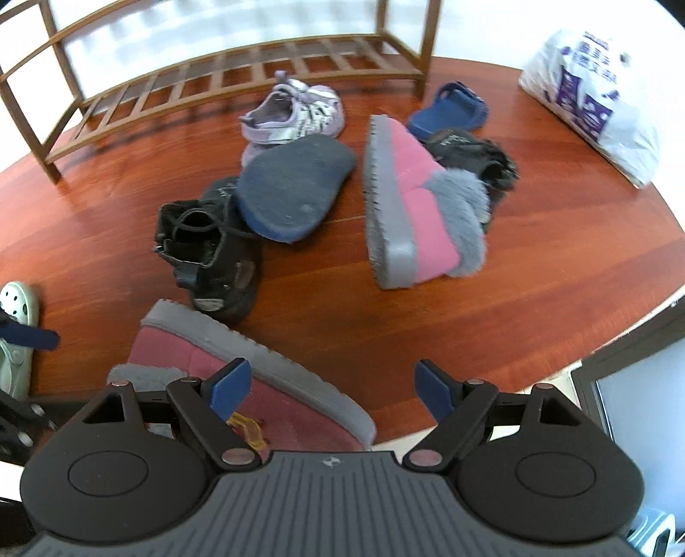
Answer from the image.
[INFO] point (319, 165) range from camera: 0.295 m
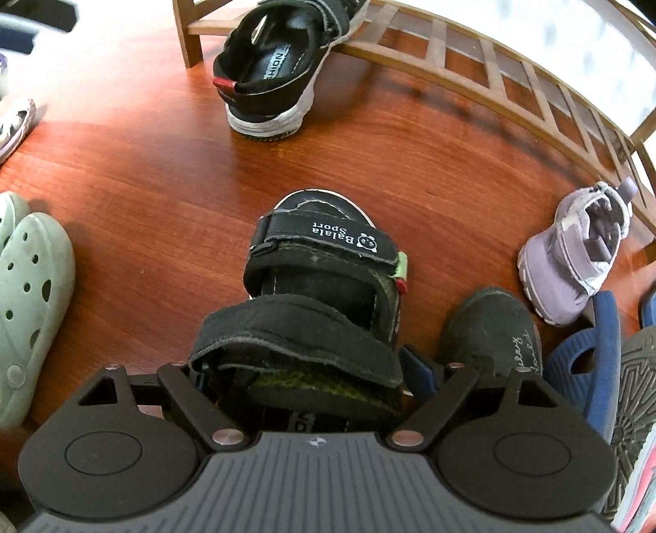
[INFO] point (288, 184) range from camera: 0.218 m
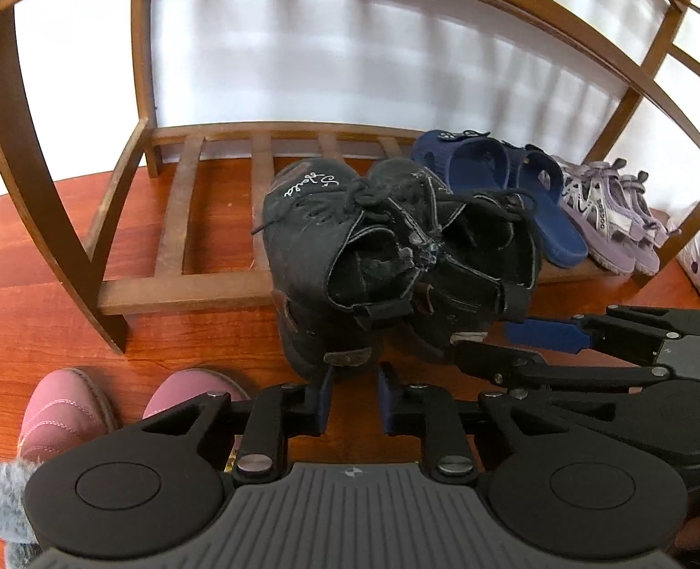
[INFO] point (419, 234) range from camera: 0.150 m
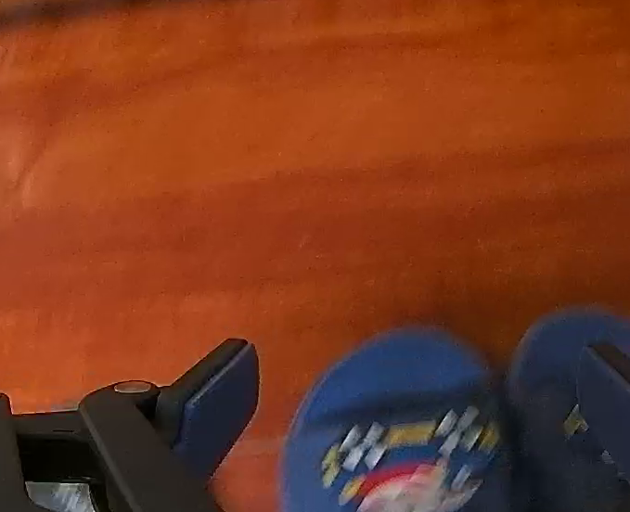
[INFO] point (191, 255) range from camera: 0.322 m
